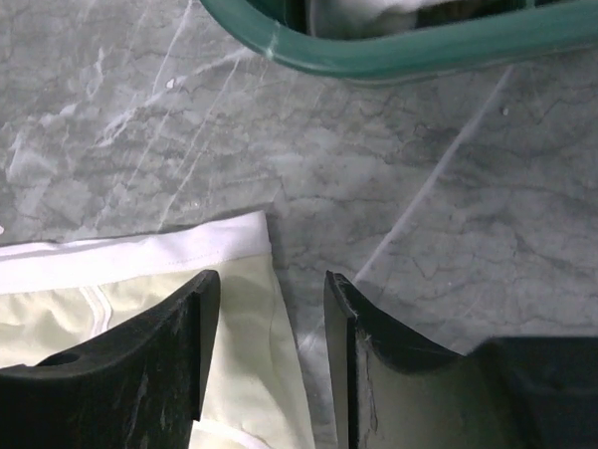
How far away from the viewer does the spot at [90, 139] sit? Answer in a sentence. Relative to the camera, the spot at [90, 139] sits at a depth of 0.170 meters.
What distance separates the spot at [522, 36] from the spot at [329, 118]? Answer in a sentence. Taking depth into account, the spot at [522, 36] and the spot at [329, 118] are 0.092 meters apart.
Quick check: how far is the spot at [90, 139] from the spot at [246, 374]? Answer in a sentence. Taking depth into account, the spot at [90, 139] and the spot at [246, 374] are 0.112 meters apart.
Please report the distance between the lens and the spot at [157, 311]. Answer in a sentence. The spot at [157, 311] sits 0.108 meters from the camera.
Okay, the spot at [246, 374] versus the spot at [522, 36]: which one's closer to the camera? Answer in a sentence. In the depth comparison of the spot at [246, 374] and the spot at [522, 36], the closer one is the spot at [522, 36].
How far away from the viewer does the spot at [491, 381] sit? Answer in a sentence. From the lens, the spot at [491, 381] is about 0.035 meters away.
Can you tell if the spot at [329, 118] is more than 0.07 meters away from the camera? yes
